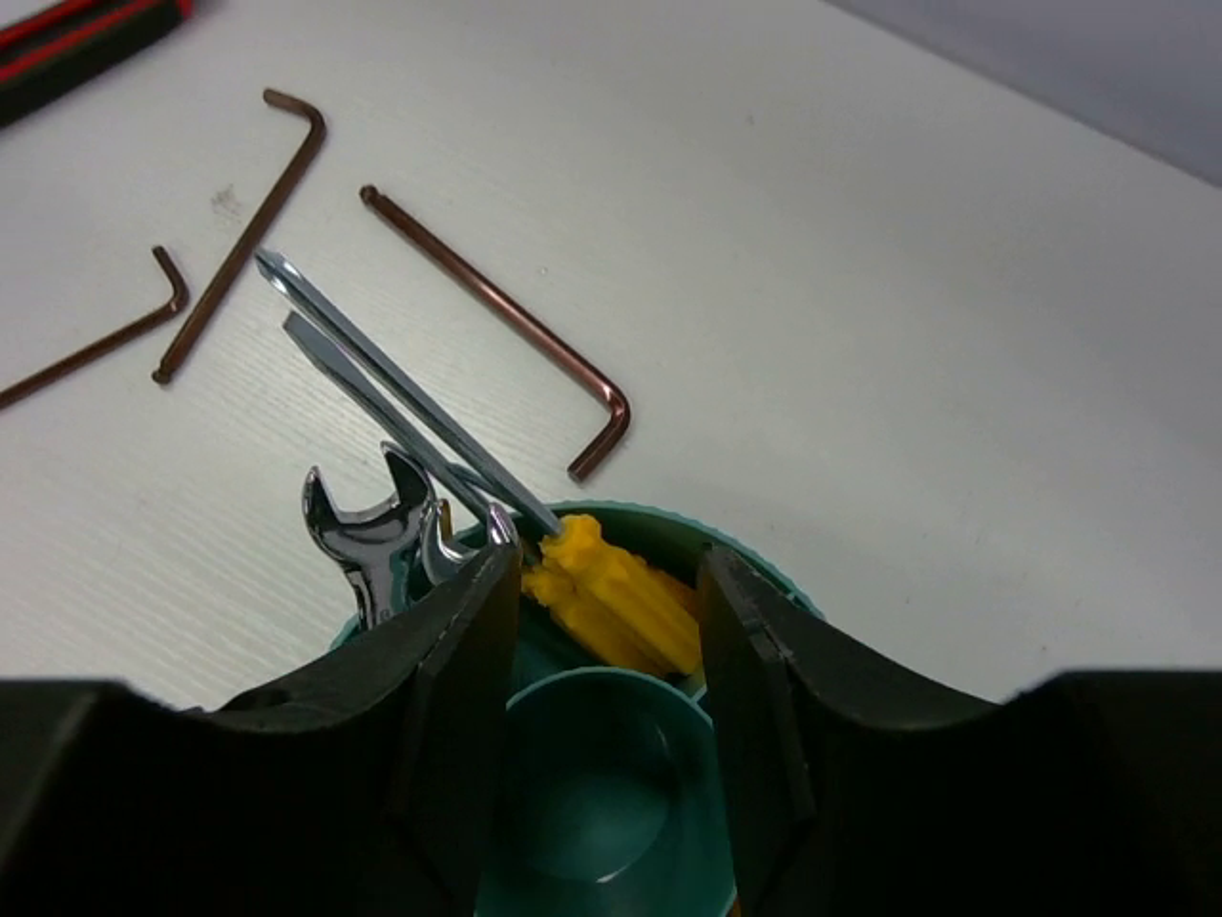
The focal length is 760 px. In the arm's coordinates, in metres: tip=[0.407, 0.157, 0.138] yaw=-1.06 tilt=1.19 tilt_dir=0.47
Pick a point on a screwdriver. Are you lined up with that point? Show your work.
Screwdriver: at (613, 602)
Where the gripper would land if lowered vertically: (589, 598)
Offset right in the image ≈ 0.006 m
Offset up in the image ≈ -0.001 m
Image right, in the arm's axes = (cos(yaw), sin(yaw)) = (cos(-1.06), sin(-1.06)) = (0.489, -0.872)
Image up, in the arm's axes = (-sin(yaw), cos(yaw)) = (0.872, 0.489)
Move = offset right × image right + offset up × image up = 0.006 × (0.489, -0.872) + (-0.001) × (0.872, 0.489) = (0.002, -0.006) m
New position = tip + move = (0.407, 0.157) + (0.002, -0.006) = (0.409, 0.151) m
Length of the move = √(0.002² + (-0.006)²) = 0.006 m
Lined up (within 0.02 m)? 0.006 < 0.02, so yes
